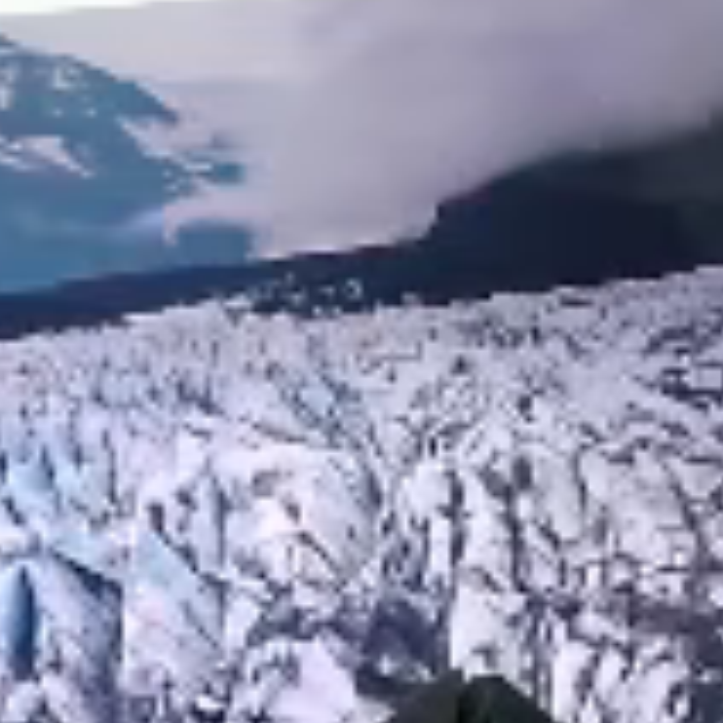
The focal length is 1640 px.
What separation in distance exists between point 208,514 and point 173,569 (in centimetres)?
3.5

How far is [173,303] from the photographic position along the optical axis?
0.835 m

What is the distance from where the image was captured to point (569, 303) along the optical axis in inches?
37.16

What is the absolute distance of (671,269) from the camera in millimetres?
997

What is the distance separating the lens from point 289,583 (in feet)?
2.491

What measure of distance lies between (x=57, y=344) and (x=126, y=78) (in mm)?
195

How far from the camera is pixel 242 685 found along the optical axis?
2.354 feet

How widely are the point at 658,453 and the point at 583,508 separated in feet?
0.232

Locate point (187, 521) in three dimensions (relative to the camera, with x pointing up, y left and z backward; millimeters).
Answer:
(-74, 80, -759)

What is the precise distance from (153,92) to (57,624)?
13.45 inches

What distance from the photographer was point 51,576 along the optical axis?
716 mm

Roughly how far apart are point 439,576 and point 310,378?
0.124 meters

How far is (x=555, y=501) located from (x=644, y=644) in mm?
89

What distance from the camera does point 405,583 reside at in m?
0.784

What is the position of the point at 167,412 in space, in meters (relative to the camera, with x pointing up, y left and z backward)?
(-0.025, 0.093, -0.793)

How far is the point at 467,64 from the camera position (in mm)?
1041

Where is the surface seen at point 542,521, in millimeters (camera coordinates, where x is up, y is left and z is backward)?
(-83, -93, -838)

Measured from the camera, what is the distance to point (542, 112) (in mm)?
1040
